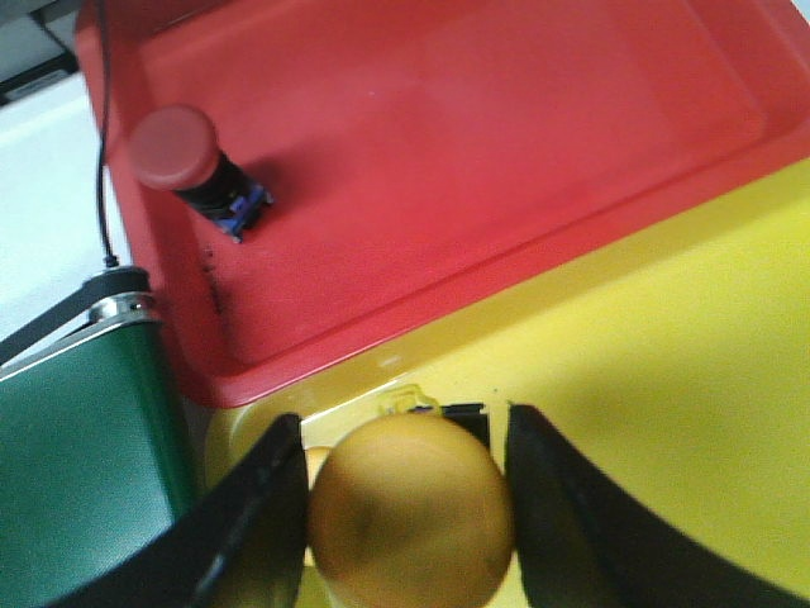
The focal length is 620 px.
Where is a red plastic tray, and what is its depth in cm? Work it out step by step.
Pixel: (446, 148)
Edges: (120, 203), (699, 203)
Size in pixels = 699 − 120 = 579 px
Real size ≈ 27.3 cm
Distance = focal length × real size ÷ size in pixels = 620 × 27.3 ÷ 579 = 29.2 cm
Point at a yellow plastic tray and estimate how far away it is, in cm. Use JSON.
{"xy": [660, 347], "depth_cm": 28.0}
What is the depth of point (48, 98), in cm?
38.0
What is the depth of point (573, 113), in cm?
31.7
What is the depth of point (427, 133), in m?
0.328
